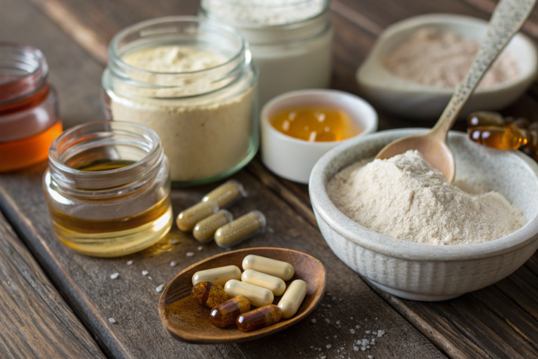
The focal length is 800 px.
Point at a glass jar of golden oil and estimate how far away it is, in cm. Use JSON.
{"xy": [109, 188], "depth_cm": 35.7}
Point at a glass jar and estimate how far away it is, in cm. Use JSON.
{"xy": [186, 95], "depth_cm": 38.8}
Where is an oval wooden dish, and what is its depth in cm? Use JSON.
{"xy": [197, 315], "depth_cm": 32.8}
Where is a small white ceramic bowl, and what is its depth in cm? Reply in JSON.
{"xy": [301, 151], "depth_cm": 40.1}
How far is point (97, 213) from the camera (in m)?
0.359
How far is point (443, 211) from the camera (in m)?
0.337
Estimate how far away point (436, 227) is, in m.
0.333
